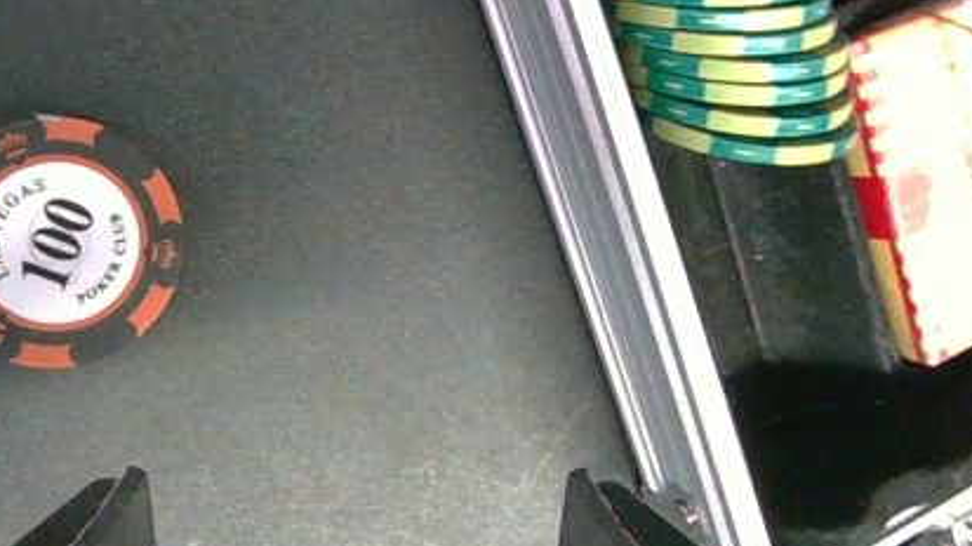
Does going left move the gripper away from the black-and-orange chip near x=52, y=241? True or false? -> false
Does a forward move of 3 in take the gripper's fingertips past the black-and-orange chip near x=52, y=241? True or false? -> true
